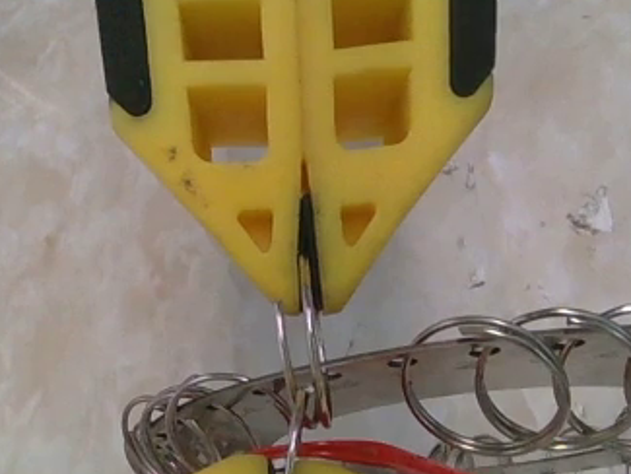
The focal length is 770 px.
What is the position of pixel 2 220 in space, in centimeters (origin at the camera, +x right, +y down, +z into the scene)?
(-17.6, -0.9, 42.1)

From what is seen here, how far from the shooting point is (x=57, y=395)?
34.5 cm

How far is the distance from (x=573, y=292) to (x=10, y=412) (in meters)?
0.261

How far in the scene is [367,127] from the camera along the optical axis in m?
0.114

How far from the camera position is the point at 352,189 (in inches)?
3.99

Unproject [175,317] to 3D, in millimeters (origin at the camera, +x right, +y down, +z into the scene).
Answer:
(-60, 34, 327)

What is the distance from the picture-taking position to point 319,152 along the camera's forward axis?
0.328ft

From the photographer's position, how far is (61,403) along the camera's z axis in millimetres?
342

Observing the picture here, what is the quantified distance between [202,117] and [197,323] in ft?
0.730

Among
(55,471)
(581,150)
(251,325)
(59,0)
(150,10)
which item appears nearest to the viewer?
(150,10)

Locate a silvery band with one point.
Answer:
[540, 354]

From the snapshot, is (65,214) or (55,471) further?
(65,214)

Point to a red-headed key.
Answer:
(385, 459)

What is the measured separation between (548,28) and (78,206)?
0.794ft

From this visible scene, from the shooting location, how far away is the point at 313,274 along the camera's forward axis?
0.104m

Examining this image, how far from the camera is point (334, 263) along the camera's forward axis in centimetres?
10.4

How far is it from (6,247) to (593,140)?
0.999 ft

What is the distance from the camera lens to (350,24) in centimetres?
10.3

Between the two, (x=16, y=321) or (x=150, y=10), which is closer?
(x=150, y=10)
